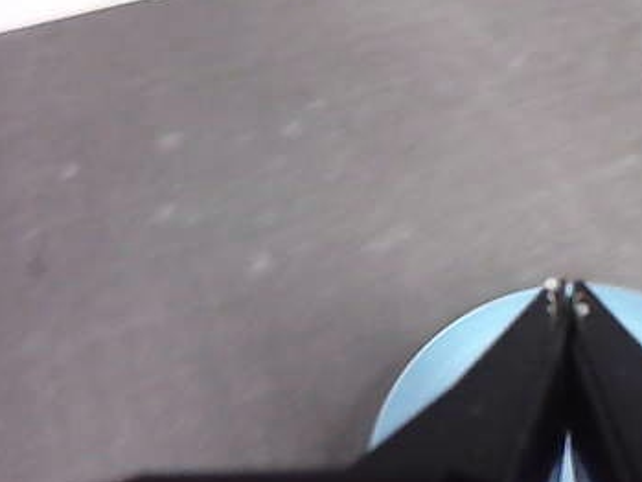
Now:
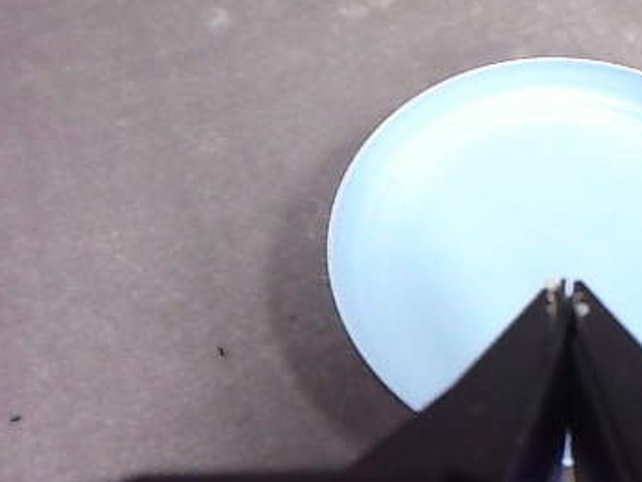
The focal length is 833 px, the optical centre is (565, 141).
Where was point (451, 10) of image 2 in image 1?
[464, 237]
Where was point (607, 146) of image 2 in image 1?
hidden
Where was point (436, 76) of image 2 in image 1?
[454, 305]
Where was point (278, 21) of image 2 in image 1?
[311, 262]
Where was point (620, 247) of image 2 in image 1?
hidden
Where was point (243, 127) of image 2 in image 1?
[285, 371]
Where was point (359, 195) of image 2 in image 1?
hidden
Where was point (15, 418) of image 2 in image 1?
out of view
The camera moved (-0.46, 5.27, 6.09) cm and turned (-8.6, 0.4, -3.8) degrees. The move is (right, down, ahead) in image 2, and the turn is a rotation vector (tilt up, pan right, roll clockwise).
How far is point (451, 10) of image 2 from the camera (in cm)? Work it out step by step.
Match in image 1: (464, 237)
Lens distortion: small
Without the rotation = (464, 237) rotated by (8.6, -0.4, 3.8) degrees = (457, 105)
Shift in y = 105 - 10 = 95 px
Pixels from centre = 105 - 141 = -36 px
Depth = (focal length * move down - pixels from centre * move ahead) / shift = (833 * 5.27 - (-36) * 6.09) / 95 = (4389.91 - (-219.24)) / 95 = 4609.15 / 95 = 48.5 cm
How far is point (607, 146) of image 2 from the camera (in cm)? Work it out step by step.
Match in image 1: hidden, so can't triangulate
Depth ≈ 41.6 cm
